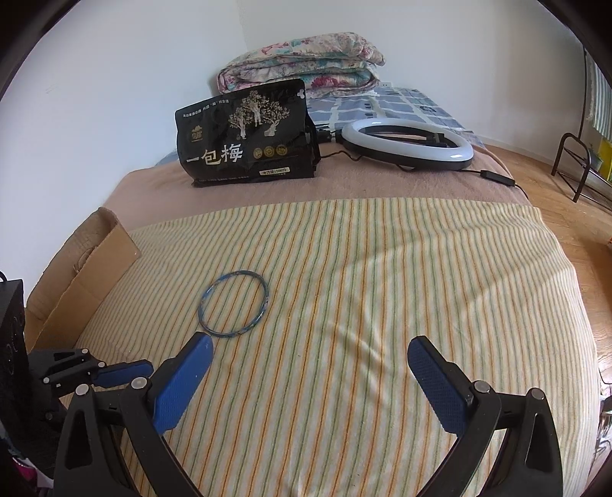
Of the surface at (270,138) and the surface at (331,102), which lies nearer to the camera? Answer: The surface at (270,138)
How far does the camera sit from the surface at (464,184), in cm? Round it. Answer: 27 cm
Compare the depth of the surface at (482,294) and the surface at (472,399); which is closer to the camera? Answer: The surface at (472,399)
distance camera the surface at (249,440)
Measure in cm. Round it. Answer: 13 cm
From where this photo was taken, how far away is the surface at (355,434), in cm? Round it. Answer: 12 cm
